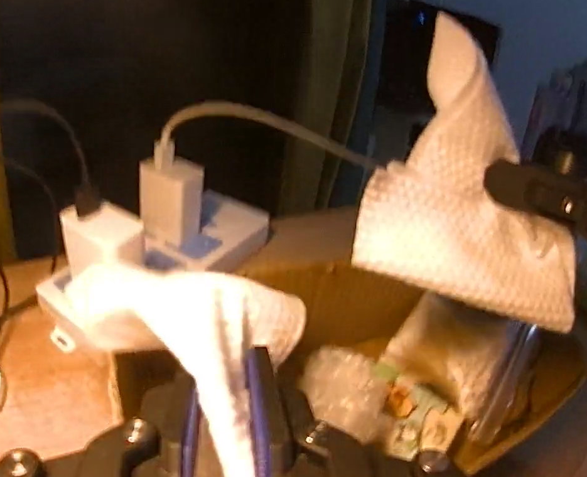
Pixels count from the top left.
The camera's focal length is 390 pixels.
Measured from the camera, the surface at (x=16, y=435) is 14.3 cm away.
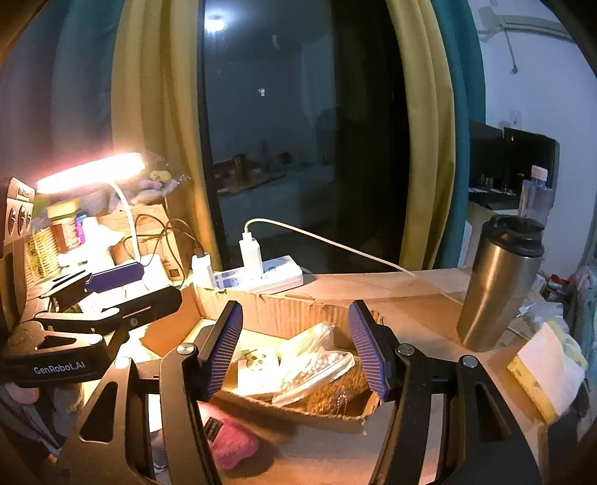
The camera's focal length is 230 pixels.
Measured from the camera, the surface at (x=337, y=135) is 73.6 cm away.
